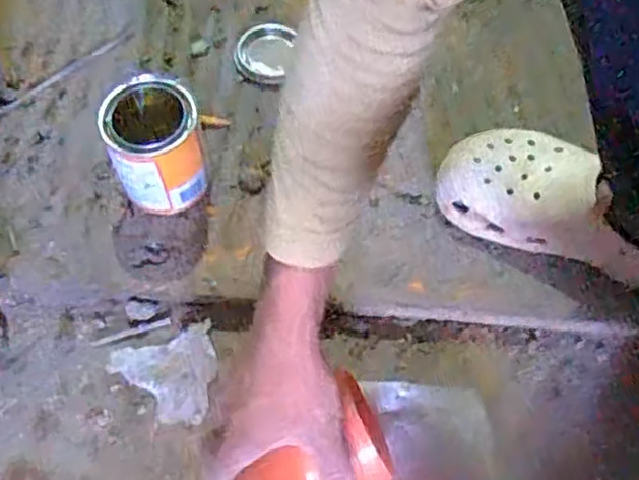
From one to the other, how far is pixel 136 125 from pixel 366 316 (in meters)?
0.261

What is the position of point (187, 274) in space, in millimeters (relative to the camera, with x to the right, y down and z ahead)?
(-120, 31, 630)

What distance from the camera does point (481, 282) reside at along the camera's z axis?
0.638m

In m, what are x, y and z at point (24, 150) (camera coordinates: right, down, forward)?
(-0.278, -0.085, 0.650)

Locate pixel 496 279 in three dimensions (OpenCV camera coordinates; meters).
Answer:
(0.160, 0.035, 0.637)

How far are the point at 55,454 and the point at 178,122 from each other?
290 mm

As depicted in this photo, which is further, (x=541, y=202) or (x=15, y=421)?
(x=541, y=202)

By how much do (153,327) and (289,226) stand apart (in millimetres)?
152

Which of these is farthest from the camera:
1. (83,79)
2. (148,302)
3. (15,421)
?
(83,79)

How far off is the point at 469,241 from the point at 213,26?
0.355 m

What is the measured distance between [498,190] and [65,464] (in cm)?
43.7

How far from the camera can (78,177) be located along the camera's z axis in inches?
25.92

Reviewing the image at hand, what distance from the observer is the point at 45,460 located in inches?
21.88

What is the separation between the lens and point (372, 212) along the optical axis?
0.645 metres

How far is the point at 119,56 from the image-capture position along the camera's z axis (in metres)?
0.718

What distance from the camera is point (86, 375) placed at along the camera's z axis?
0.586 m

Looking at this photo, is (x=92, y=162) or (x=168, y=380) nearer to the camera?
(x=168, y=380)

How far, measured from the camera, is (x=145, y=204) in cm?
62.7

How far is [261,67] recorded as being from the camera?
0.722 meters

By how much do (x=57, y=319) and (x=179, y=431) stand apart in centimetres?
14.4

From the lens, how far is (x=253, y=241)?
25.26 inches

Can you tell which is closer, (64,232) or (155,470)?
(155,470)

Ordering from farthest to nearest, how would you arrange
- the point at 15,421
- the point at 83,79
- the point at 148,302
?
the point at 83,79 → the point at 148,302 → the point at 15,421
